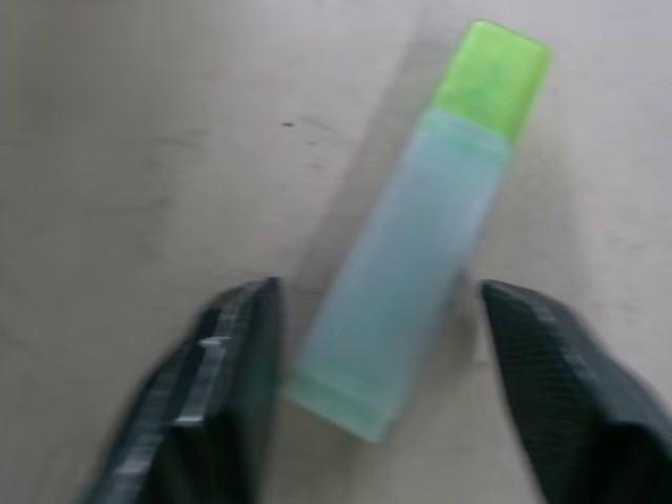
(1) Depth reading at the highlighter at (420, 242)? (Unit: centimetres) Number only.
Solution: 9.8
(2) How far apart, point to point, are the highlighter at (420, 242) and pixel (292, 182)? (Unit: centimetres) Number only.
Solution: 3.9
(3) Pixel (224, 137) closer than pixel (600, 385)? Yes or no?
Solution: No.
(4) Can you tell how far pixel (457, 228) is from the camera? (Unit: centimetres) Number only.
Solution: 10.0
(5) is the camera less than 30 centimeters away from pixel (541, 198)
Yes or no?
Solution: Yes.
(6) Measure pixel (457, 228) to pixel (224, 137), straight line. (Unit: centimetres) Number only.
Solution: 6.7
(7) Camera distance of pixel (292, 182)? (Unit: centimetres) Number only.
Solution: 11.3
